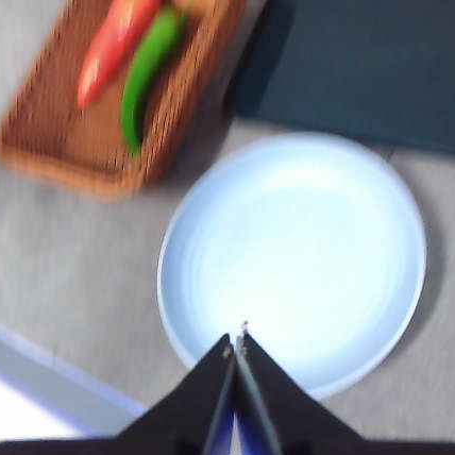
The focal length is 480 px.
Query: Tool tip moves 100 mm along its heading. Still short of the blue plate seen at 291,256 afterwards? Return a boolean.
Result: True
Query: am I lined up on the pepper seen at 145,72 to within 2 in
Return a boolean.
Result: False
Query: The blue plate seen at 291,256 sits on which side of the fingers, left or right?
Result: Right
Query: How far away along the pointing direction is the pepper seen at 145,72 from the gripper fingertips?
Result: 15.0 in
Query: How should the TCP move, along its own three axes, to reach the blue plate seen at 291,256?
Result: 1.7 in right / 2.5 in down / 9.3 in forward
